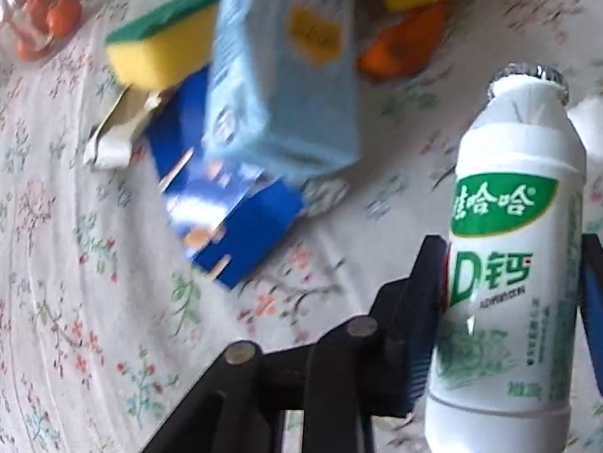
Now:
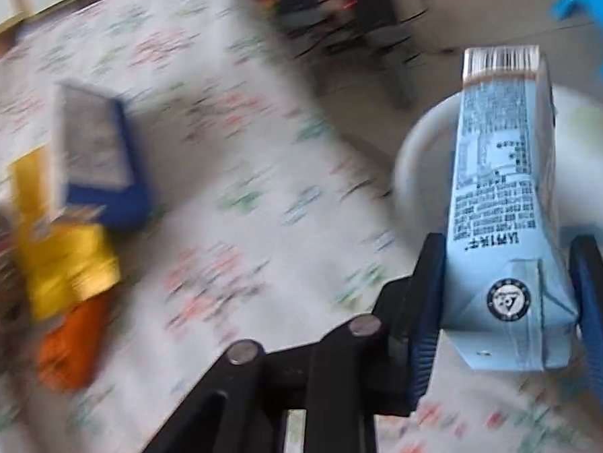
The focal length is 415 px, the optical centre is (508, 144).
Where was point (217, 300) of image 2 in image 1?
[549, 14]
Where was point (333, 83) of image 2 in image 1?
out of view
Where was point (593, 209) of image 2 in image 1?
out of view
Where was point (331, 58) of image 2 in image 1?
out of view
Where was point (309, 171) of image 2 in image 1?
out of view
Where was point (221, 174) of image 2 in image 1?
out of view
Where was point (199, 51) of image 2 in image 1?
out of view
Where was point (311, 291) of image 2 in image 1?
out of view
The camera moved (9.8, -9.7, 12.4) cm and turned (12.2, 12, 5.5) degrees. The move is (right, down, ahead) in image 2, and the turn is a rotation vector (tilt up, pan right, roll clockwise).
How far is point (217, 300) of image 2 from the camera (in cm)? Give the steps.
Same point in image 1: (549, 14)
Lens distortion: too large to triangulate
Estimated depth ≈ 14.3 cm
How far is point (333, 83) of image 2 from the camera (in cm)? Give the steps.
Same point in image 1: out of view, so can't triangulate
Estimated depth ≈ 68.5 cm
